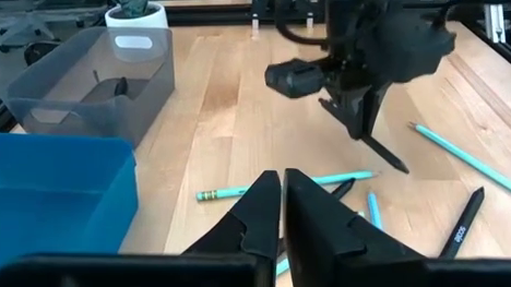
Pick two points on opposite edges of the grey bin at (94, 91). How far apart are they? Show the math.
True size ≈ 19.2 cm
Edges: (10, 84), (174, 87)
Size in the image = √((174 − 10)² + (87 − 84)²) = 164 px
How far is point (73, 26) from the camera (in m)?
2.93
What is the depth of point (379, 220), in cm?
31.5
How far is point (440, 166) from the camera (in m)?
0.37
